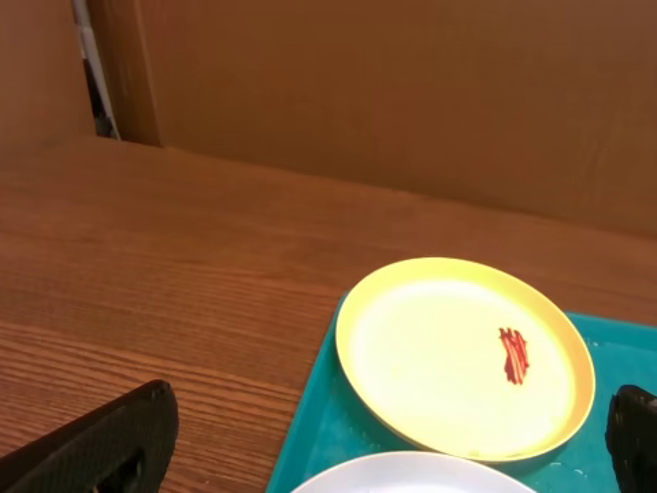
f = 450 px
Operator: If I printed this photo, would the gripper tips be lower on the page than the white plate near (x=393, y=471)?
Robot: No.
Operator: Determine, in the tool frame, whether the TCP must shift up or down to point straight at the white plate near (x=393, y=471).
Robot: Down.
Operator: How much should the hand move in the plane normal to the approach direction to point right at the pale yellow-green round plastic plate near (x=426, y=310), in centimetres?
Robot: Right: 2.7 cm, down: 13.2 cm.
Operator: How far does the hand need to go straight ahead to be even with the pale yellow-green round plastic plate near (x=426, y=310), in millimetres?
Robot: Around 230 mm.
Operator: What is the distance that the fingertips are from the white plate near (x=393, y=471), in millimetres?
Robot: Around 166 mm.
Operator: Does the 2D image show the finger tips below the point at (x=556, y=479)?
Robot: No.
